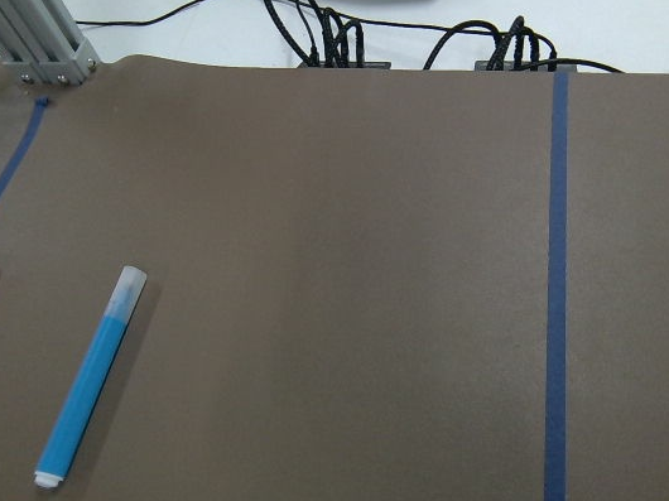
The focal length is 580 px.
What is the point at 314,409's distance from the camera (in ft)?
1.055

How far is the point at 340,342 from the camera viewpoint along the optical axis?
0.340 m

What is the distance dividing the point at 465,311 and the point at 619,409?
96mm

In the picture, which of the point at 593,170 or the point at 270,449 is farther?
the point at 593,170

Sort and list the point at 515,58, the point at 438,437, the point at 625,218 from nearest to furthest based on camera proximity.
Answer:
the point at 438,437
the point at 625,218
the point at 515,58

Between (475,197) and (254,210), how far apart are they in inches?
5.84

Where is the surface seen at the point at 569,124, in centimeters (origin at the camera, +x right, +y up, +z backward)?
(16.2, 8.7, -40.0)

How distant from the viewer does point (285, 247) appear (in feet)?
1.248

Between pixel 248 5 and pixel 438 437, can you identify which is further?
pixel 248 5

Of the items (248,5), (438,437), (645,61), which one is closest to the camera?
(438,437)

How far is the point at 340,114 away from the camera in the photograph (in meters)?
0.436

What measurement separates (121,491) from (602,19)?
1.987ft

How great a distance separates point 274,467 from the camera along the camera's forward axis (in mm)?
308

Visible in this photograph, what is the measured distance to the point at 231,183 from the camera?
16.37 inches

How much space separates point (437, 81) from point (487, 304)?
7.41 inches

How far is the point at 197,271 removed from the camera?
15.00 inches

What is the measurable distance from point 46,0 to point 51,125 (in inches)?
3.62

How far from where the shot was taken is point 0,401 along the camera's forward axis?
35.2 cm

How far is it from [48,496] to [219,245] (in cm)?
17.4

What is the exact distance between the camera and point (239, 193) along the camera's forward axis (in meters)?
0.410

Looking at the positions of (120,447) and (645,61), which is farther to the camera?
(645,61)

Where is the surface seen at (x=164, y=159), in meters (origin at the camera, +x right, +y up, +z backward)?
(-0.125, 0.067, -0.437)

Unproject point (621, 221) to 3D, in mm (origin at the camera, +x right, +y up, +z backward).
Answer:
(177, 18, -355)
